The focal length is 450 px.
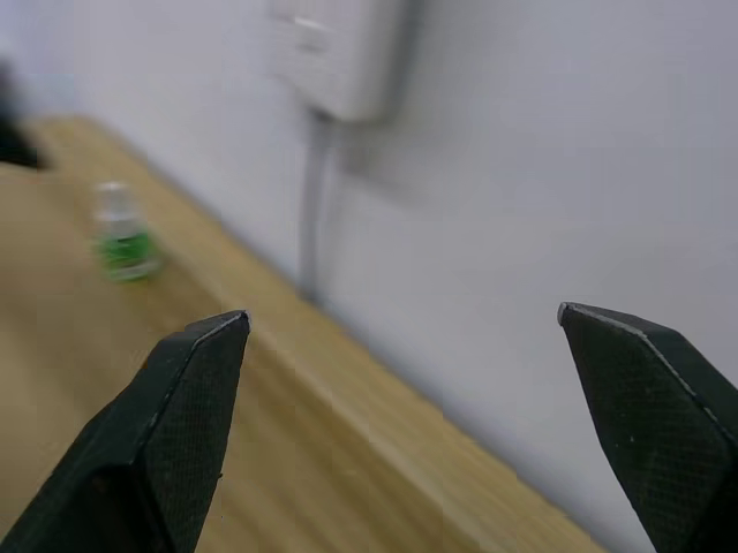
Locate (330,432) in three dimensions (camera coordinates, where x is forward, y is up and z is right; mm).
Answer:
(301, -108, -25)

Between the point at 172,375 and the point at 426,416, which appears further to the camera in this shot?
the point at 426,416

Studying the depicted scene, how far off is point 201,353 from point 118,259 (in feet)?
1.240

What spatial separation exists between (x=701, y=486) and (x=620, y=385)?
0.021 meters

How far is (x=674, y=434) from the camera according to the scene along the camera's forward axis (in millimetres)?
67

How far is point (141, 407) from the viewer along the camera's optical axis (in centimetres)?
6.3

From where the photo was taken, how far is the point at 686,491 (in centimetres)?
6.4

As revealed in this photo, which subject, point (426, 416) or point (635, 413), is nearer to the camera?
point (635, 413)

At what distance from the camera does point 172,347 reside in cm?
7.6

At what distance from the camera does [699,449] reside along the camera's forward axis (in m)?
0.062

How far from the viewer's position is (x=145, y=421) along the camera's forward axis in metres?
0.061

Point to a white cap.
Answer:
(113,201)

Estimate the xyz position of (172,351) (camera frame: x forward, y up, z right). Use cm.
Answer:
(7.5, -1.3, -3.3)

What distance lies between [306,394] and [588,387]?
257mm

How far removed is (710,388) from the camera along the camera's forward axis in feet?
0.212

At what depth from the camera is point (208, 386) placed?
0.258 ft

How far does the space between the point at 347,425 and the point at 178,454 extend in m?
0.253
